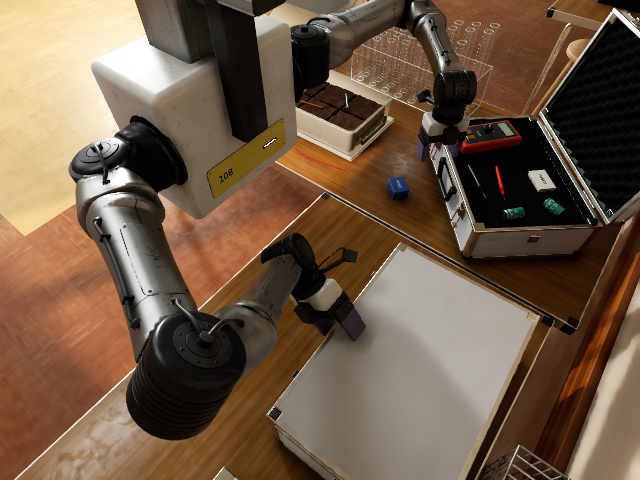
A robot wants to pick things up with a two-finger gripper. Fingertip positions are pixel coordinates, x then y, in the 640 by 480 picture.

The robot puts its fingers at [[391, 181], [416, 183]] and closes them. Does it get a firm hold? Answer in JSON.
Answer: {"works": false, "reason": "slips"}

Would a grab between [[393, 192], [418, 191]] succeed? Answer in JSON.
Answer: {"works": false, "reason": "finger_hits_object"}

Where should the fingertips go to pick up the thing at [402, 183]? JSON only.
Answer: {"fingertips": [[385, 192], [410, 191]]}

